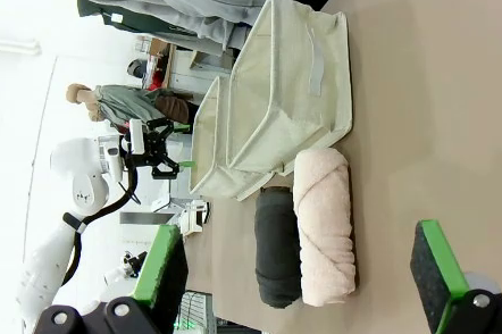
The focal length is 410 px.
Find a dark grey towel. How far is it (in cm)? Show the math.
Location: (275, 249)
Edge pixels: (278, 186), (278, 308)
Apparent size = 308 − 186 = 122 px
True size ≈ 21.2 cm
Distance from the camera = focal length × true size / apparent size = 410 × 21.2 / 122 = 71.2 cm
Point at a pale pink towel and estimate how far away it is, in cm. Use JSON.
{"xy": [326, 226], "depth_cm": 52.6}
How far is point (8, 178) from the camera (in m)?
3.982
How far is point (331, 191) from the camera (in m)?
0.544
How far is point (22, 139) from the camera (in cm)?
429.5
